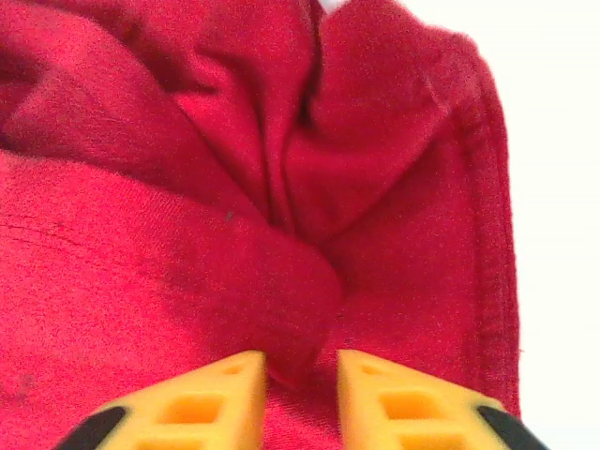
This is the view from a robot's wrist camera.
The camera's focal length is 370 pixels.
The spot at <311, 189> has a depth from the camera of 105 mm.
In the depth comparison of the spot at <139, 83> and the spot at <566, 412>, the closer one is the spot at <139, 83>.
The estimated depth of the spot at <307, 428> from the camera is 113 mm.
The distance from the spot at <202, 142> to the spot at <307, 428> is 91 mm.
The camera depth at the spot at <525, 396> is 117 mm.
In camera coordinates, the spot at <202, 142> has a depth of 100 mm.
The depth of the spot at <533, 92> is 111 mm.
